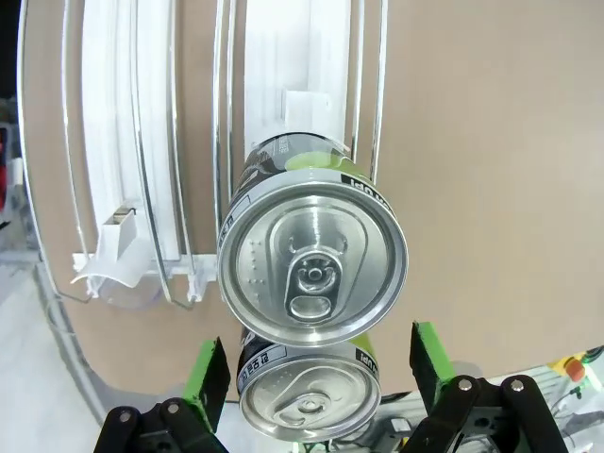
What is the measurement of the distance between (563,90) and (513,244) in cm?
14.9

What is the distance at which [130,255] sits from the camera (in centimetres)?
20.1

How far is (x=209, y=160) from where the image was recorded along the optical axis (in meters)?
0.224

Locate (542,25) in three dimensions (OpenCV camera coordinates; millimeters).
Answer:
(194, -168, 191)

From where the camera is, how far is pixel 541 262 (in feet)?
0.934

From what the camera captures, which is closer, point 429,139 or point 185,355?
point 429,139

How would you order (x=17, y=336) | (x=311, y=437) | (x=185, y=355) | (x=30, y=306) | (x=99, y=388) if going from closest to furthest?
(x=311, y=437) → (x=185, y=355) → (x=17, y=336) → (x=30, y=306) → (x=99, y=388)

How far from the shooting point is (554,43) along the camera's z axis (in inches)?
7.78

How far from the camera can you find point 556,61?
0.204 metres

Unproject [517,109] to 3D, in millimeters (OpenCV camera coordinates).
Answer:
(170, -97, 222)

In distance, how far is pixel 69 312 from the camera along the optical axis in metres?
0.273

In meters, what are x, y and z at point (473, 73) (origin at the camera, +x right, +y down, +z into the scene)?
(0.124, -0.116, 0.211)

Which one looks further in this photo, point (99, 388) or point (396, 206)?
point (99, 388)

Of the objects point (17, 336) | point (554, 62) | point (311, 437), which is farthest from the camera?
point (17, 336)

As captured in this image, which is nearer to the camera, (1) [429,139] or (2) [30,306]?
(1) [429,139]

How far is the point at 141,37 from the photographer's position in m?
0.182

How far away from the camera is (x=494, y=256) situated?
0.906ft

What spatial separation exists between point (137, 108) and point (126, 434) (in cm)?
19.7

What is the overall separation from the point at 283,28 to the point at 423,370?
0.200m

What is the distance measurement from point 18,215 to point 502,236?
1.635 metres

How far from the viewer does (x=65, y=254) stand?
245 millimetres

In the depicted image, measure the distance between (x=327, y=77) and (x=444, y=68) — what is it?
3.43 inches

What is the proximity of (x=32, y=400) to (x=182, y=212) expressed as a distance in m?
1.562
